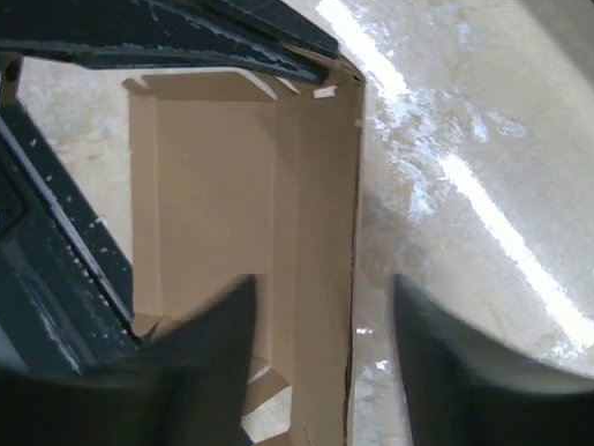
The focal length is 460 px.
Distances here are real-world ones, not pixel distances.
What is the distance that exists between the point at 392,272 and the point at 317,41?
0.259 m

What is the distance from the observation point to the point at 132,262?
0.423m

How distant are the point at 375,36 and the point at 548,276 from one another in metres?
0.228

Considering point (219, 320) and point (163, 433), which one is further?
point (219, 320)

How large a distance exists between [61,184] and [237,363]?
38.8cm

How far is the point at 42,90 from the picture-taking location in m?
0.443

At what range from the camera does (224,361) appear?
0.108m

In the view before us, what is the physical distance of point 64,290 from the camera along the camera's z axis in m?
0.441

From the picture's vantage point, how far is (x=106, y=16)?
0.094 metres

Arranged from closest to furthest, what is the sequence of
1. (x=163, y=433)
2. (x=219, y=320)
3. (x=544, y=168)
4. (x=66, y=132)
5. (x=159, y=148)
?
(x=163, y=433) < (x=219, y=320) < (x=544, y=168) < (x=159, y=148) < (x=66, y=132)

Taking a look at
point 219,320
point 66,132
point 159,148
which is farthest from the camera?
point 66,132

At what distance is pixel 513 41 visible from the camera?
0.326m

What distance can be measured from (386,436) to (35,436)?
370mm

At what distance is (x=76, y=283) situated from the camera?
17.25 inches

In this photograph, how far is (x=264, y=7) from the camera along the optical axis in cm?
11.4

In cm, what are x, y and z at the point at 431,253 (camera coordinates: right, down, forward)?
(10.6, 2.4, 35.0)

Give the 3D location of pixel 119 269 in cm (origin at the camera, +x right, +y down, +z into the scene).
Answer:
(-16.3, 4.3, 42.8)

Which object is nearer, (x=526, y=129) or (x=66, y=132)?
(x=526, y=129)

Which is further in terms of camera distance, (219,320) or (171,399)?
(219,320)

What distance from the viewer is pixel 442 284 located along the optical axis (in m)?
0.349

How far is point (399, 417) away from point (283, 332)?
4.81 inches

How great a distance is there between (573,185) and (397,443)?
9.66 inches

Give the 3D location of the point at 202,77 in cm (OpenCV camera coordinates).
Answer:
(-6.9, -10.6, 33.9)
